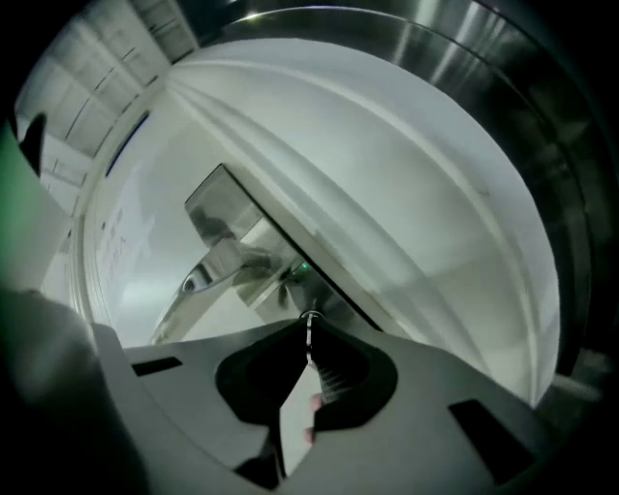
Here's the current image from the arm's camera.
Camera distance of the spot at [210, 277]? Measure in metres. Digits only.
0.071
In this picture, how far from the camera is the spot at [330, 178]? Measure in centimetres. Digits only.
10.2
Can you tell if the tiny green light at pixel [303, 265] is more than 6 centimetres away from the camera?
yes
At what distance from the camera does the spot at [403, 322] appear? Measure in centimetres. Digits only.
10.2
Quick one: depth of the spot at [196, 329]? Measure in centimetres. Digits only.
13.8
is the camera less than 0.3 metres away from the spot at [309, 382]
yes
